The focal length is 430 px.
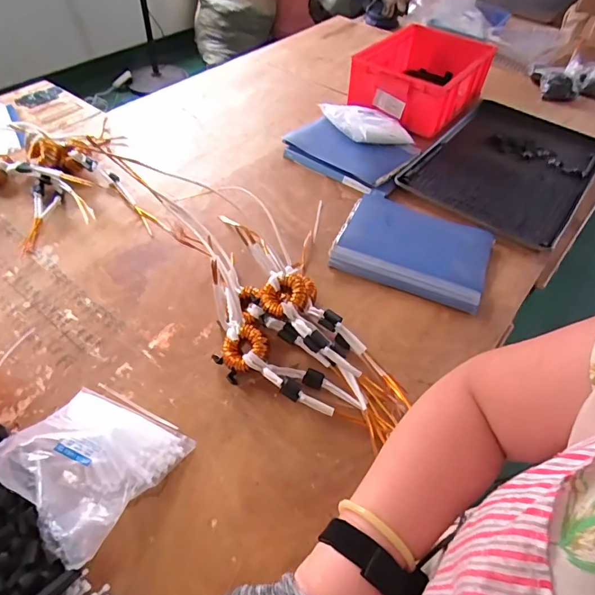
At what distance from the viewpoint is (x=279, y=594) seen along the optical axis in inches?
11.82

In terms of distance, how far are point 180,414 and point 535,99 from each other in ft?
4.759

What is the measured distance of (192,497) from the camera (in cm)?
60.1

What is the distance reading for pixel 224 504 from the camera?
0.595 metres

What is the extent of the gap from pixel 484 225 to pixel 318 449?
2.149 ft

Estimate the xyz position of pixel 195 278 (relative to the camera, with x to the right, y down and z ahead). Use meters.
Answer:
(-0.206, -0.038, 0.879)

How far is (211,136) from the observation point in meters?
1.224

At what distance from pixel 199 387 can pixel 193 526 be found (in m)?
0.212

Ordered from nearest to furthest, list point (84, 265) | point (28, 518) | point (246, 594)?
point (246, 594) < point (28, 518) < point (84, 265)

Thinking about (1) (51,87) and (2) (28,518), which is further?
(1) (51,87)

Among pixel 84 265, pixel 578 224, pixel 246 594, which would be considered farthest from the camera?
pixel 578 224

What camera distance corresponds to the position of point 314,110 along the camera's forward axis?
132.0 cm

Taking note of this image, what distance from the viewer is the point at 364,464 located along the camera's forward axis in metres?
0.628

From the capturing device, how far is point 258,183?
107.2 cm

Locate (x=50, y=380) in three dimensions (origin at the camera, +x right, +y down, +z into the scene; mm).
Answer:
(-409, 138, 718)

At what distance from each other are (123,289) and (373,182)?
0.624 metres

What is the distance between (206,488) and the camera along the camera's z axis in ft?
1.995

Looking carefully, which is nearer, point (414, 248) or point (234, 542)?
point (234, 542)

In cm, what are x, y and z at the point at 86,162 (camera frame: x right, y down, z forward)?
(-47.6, -30.6, 99.0)

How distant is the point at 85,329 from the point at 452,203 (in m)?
0.843

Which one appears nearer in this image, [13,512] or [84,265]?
[13,512]

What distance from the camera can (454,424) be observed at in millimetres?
339

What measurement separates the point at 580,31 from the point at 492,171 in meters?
1.132
